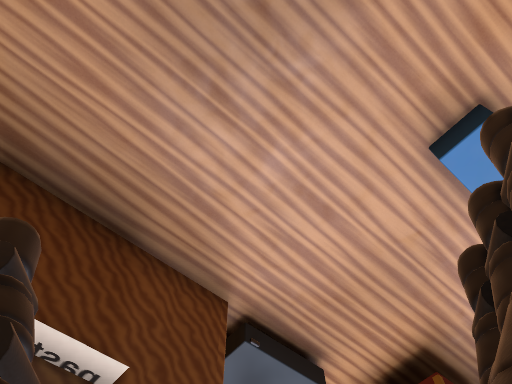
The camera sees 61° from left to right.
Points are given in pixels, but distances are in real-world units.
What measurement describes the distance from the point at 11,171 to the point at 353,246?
36.0 centimetres

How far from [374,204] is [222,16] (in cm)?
23.8

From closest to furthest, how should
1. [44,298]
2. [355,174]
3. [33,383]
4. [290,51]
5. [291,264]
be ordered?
[33,383] → [44,298] → [290,51] → [355,174] → [291,264]

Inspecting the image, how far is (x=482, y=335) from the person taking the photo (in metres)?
0.114

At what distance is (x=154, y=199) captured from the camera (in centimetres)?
45.1

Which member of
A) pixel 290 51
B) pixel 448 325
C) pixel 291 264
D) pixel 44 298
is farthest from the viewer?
pixel 448 325

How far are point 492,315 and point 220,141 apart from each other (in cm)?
33.1

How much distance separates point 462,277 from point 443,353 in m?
0.496

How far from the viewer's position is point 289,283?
0.506m

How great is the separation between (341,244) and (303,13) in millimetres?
243

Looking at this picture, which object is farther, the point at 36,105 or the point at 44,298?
the point at 36,105

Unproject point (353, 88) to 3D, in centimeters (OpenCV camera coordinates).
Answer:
(8.9, -9.4, 39.8)

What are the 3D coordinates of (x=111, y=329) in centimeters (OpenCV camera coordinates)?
(-12.4, 11.8, 37.5)

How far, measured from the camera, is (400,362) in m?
0.572

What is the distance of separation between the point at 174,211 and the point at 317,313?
0.216m

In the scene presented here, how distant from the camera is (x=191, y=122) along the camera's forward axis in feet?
1.350

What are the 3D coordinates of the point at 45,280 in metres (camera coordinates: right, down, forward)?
(-0.176, 0.074, 0.365)

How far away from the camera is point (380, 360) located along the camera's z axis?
0.570 m

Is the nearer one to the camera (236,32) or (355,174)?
(236,32)

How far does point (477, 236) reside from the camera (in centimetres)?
47.8

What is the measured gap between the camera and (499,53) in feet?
1.263

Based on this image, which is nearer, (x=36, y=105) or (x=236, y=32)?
(x=236, y=32)

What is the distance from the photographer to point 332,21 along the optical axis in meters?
0.370
